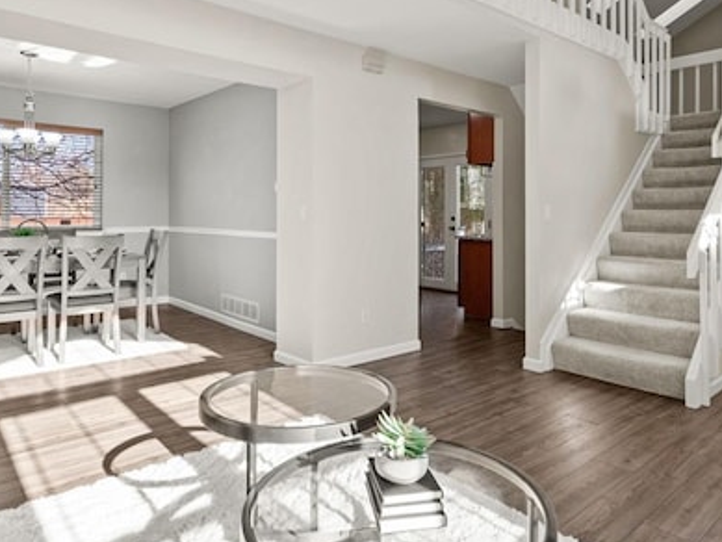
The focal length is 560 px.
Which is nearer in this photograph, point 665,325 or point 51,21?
point 51,21

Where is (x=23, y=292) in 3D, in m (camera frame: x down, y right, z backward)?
(0.15, -2.57, -4.44)

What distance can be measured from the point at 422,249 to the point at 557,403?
5541 millimetres

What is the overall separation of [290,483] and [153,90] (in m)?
5.86

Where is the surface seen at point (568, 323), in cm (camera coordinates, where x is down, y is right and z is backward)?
(41, 164, -432)

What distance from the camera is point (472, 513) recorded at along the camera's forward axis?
145 centimetres

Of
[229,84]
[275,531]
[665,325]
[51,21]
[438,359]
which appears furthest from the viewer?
[229,84]

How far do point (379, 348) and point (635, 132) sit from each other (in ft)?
10.6

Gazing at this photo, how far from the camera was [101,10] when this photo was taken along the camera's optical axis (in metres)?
2.99

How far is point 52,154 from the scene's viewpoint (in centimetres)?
659

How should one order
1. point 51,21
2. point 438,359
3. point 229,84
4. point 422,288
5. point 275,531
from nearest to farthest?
point 275,531
point 51,21
point 438,359
point 229,84
point 422,288

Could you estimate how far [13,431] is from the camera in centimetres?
313

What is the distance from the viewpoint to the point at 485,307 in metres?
6.13

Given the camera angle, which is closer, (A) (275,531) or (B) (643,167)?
(A) (275,531)

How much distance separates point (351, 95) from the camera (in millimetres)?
4247

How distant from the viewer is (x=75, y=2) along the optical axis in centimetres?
290

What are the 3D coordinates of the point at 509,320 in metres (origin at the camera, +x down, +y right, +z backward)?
(0.49, 1.53, -5.64)

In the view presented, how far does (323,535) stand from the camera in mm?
1480

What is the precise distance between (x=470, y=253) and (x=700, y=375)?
3149mm

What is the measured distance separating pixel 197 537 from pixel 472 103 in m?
4.34

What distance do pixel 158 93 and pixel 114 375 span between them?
3737 mm

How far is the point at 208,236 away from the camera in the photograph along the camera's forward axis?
6572mm

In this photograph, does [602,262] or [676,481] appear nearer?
[676,481]
